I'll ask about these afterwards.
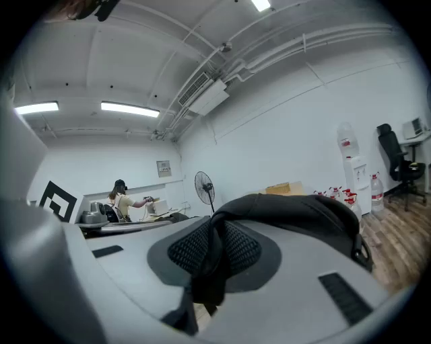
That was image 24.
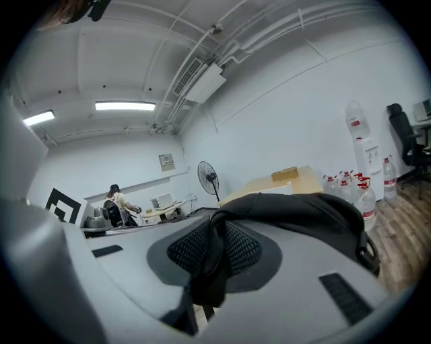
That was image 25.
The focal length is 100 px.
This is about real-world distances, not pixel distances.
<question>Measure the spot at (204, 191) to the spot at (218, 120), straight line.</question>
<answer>A straight line from the spot at (204, 191) to the spot at (218, 120) would be 220 centimetres long.</answer>
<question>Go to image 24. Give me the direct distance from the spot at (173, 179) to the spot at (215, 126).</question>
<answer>The estimated distance from the spot at (215, 126) to the spot at (173, 179) is 231 centimetres.</answer>
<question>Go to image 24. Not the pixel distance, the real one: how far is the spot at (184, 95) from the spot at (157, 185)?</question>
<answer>From the spot at (184, 95) to the spot at (157, 185) it is 276 centimetres.</answer>
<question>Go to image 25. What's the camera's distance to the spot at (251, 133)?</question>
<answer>The spot at (251, 133) has a depth from the camera of 188 centimetres.</answer>
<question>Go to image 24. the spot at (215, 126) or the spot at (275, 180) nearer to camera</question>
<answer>Of the spot at (275, 180) and the spot at (215, 126), the one nearer the lens is the spot at (275, 180).</answer>
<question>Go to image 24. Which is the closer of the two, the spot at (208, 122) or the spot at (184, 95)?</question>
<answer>Of the spot at (184, 95) and the spot at (208, 122), the one nearer the lens is the spot at (184, 95).</answer>
